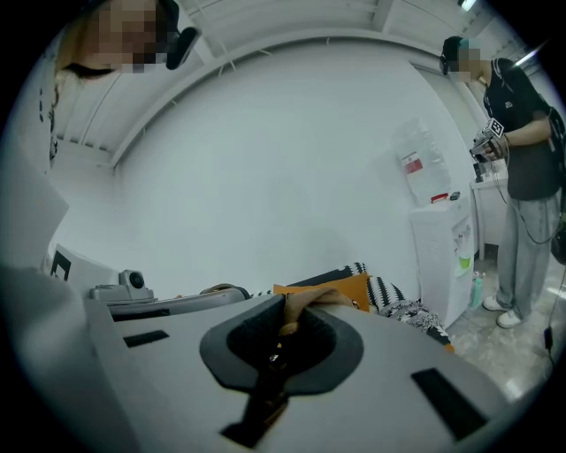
Q1. What is the Euclidean distance between the point at (238,144) and the point at (314,162)?
(A) 0.594 m
(B) 1.278 m
A1. (A) 0.594 m

Q2. Is the point at (200,272) nearer the camera than the point at (374,128), or is it the reverse?
(A) the point at (200,272)
(B) the point at (374,128)
A2. (B) the point at (374,128)

Q3. What is the distance between the camera and the point at (249,112)?
(A) 1.591 m
(B) 2.953 m
(C) 0.857 m
A3. (C) 0.857 m

Q4. Where along the depth axis is the point at (270,209), counting from the camera?
(A) 0.897 m
(B) 0.524 m
A4. (A) 0.897 m

Q5. What is the direct line distance between the point at (374,128) and the point at (263,141)?
(A) 1.534 m
(B) 0.828 m
A5. (B) 0.828 m

Q6. Estimate the camera's range to the point at (238,144).
(A) 2.937 m
(B) 1.618 m
(C) 0.892 m
(D) 0.491 m
A6. (C) 0.892 m

Q7. What is the depth value of the point at (263,141)?
(A) 0.862 m
(B) 1.424 m
A7. (A) 0.862 m

Q8. The point at (314,162) is less than 0.4 m from camera, true?
(A) No
(B) Yes
A8. (A) No

